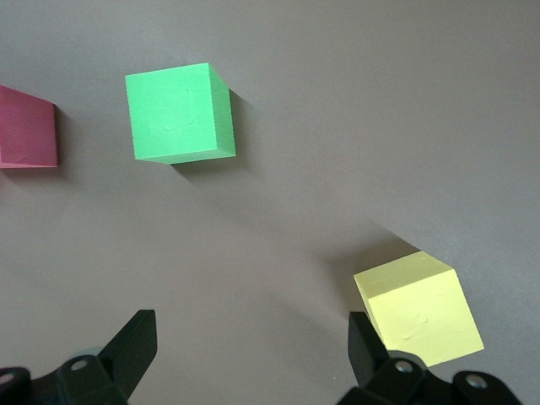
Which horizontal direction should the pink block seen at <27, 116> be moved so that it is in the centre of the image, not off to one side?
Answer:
Right
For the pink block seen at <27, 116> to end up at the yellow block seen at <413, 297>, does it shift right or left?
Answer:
Right
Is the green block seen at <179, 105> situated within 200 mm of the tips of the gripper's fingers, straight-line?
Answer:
Yes
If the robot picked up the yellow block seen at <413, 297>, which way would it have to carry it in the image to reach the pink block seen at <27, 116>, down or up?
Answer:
Up
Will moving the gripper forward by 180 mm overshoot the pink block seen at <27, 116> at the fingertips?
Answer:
Yes
